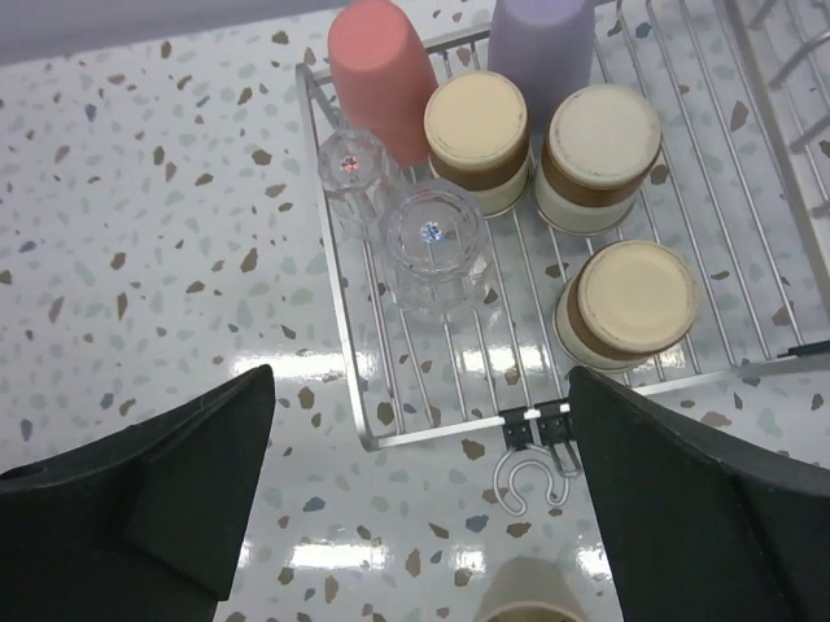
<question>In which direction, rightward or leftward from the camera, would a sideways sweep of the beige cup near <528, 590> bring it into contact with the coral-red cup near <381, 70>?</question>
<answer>Leftward</answer>
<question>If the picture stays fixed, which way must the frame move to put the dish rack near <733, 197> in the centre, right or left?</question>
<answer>Right</answer>
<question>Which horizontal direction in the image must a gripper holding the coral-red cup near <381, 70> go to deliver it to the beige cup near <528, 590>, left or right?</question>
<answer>Right</answer>
